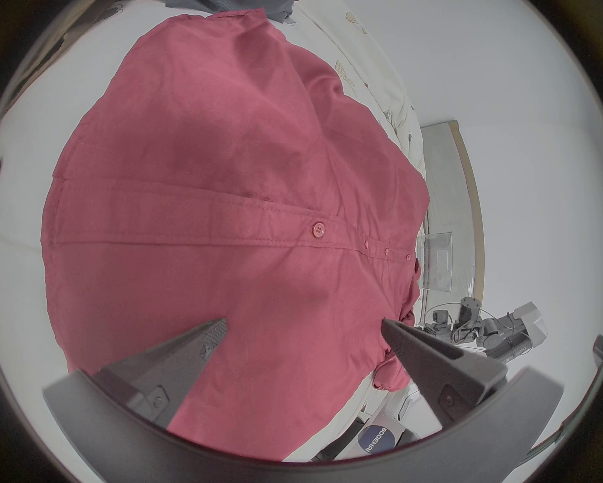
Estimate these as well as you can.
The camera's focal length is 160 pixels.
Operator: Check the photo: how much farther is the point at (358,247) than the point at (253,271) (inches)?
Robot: 3
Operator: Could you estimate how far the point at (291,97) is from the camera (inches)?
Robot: 4
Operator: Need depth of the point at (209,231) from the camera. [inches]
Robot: 3
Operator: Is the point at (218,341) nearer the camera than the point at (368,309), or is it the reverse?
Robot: point at (218,341)
